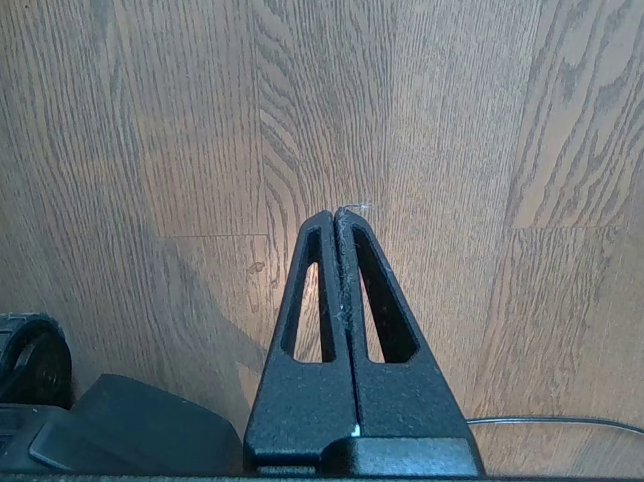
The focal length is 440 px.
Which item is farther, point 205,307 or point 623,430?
point 623,430

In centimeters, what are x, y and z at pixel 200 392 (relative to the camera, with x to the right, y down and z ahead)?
(-15.8, 19.8, 55.6)

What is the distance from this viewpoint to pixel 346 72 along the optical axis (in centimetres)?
40.5

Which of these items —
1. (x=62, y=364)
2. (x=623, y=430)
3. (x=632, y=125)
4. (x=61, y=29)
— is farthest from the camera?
(x=623, y=430)

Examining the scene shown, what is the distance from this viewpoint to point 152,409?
1.598 ft

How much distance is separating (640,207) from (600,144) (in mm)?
89

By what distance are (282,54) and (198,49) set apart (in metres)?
0.077

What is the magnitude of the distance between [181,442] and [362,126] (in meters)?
0.393

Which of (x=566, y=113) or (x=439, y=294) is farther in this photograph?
(x=439, y=294)

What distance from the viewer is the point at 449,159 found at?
0.439 metres

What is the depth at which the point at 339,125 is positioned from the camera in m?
0.424

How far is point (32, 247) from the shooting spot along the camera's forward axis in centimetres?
46.9

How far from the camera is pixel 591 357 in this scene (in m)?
0.544

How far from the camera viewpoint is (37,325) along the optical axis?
1.525 ft

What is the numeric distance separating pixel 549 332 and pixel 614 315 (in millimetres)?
75

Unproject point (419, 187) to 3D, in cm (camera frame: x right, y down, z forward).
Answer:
(9.8, -5.5, 45.0)

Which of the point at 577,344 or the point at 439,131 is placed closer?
the point at 439,131

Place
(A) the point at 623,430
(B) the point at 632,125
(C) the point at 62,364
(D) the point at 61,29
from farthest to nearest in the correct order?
1. (A) the point at 623,430
2. (C) the point at 62,364
3. (B) the point at 632,125
4. (D) the point at 61,29

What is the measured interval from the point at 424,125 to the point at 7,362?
471 mm

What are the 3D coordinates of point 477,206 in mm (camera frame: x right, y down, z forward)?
(159, -36, 459)

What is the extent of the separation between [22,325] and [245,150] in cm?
29.9

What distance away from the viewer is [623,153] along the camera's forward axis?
44.5 centimetres

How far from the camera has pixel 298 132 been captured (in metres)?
0.426
